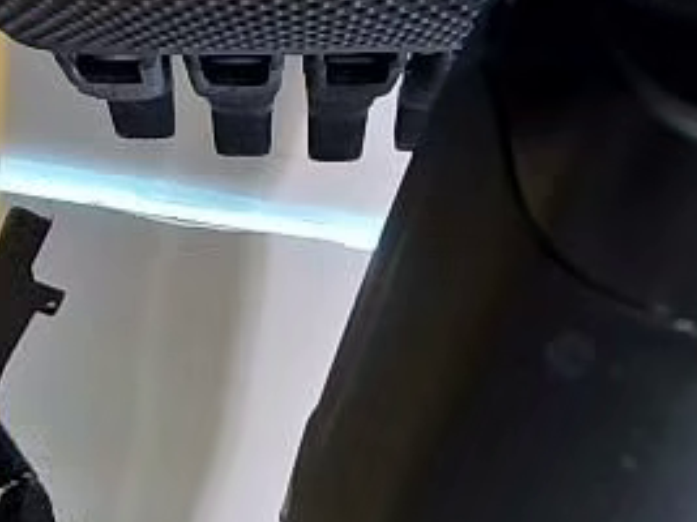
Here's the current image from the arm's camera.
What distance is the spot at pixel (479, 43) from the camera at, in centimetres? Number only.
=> 6.4
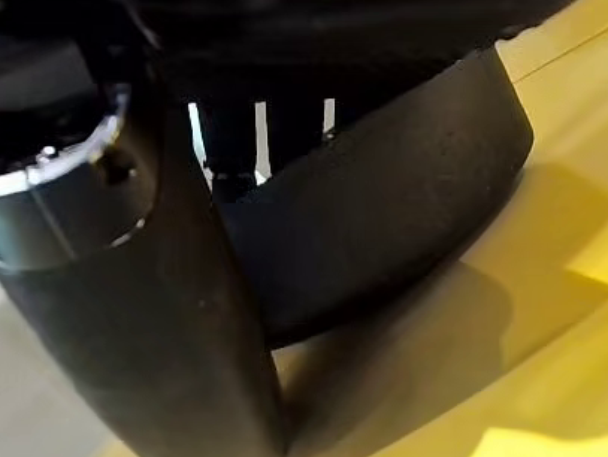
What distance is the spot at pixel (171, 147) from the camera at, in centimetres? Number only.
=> 6.0
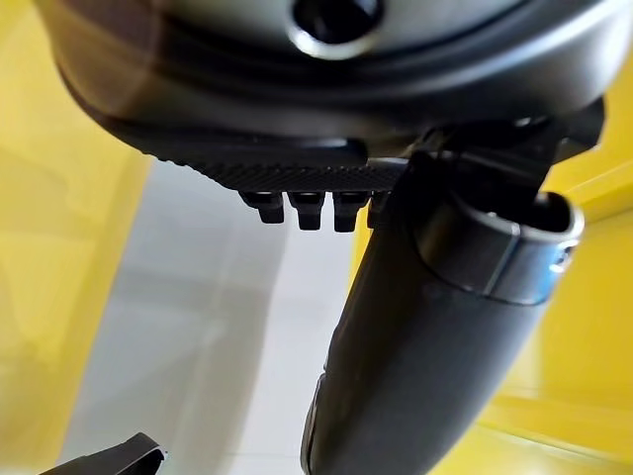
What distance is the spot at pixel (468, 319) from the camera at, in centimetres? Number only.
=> 5.9
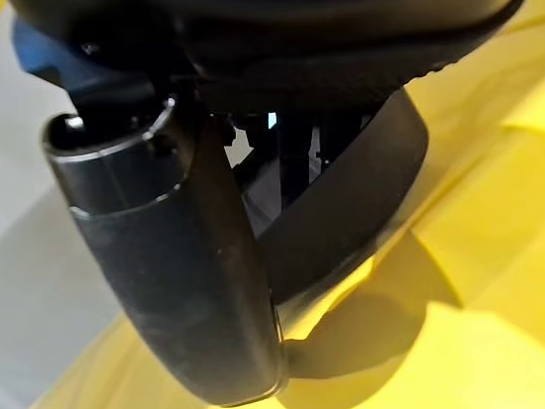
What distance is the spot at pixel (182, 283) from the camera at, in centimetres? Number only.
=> 6.2
